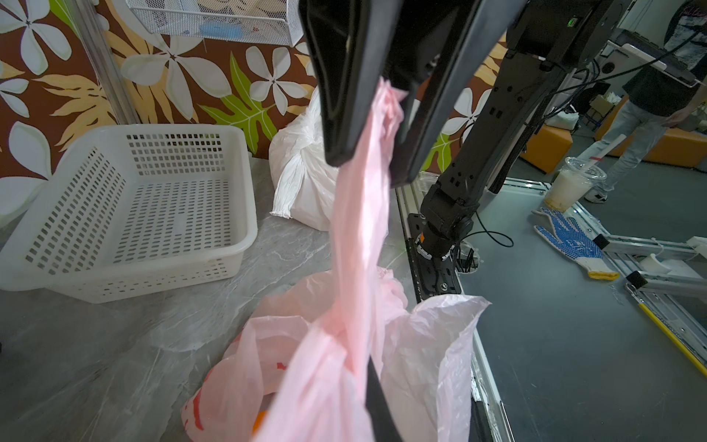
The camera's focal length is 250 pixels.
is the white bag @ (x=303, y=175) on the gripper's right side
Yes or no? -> no
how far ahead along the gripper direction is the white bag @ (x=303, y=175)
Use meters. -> 0.366
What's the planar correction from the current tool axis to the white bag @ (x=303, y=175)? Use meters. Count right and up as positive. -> -0.087, -0.048
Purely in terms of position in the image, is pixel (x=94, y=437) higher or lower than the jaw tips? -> lower
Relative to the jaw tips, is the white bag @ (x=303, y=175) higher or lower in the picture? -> higher
